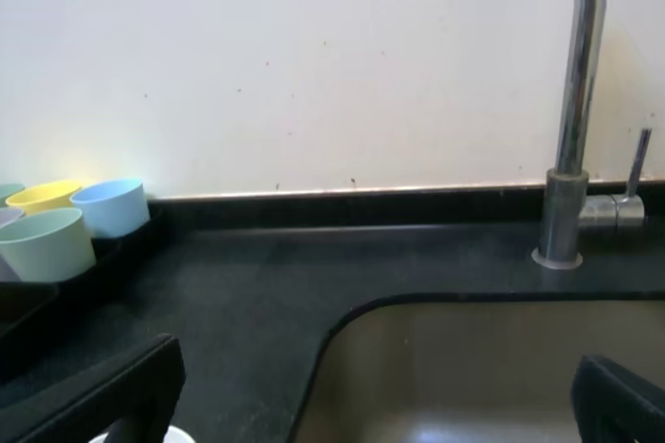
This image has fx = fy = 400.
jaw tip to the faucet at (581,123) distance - 359 millimetres.
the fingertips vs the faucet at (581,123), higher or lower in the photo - Lower.
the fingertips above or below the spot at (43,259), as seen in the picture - Below.
